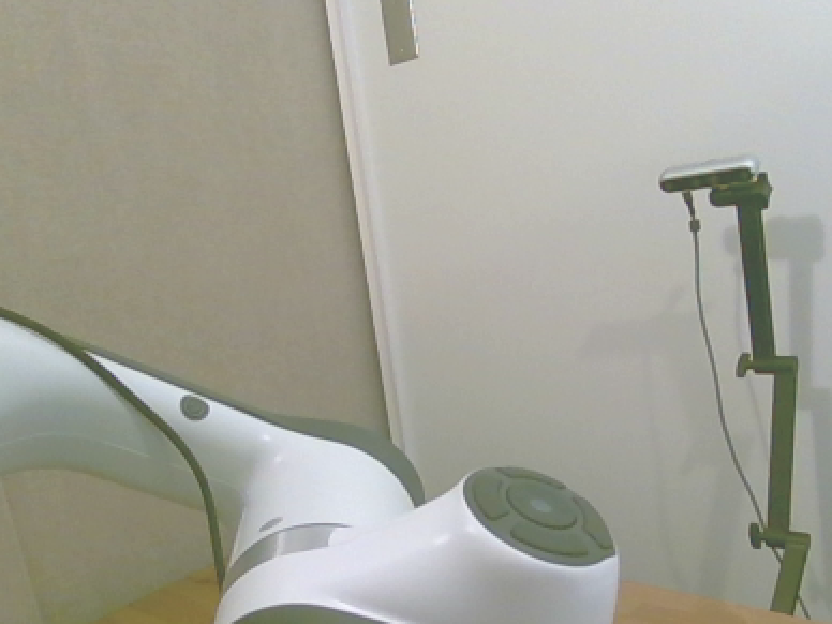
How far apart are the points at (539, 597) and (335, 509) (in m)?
0.106
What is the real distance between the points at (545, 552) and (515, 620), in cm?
3.2
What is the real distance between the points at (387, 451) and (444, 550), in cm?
12.0
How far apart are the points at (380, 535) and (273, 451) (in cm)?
10.0
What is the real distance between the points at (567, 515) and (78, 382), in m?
0.227
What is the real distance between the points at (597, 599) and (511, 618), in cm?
3.7
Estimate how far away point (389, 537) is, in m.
0.353
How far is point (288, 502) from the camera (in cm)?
39.5
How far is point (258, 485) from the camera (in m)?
0.425
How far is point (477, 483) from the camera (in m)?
0.360
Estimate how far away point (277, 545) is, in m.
0.365
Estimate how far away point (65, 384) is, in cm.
37.4
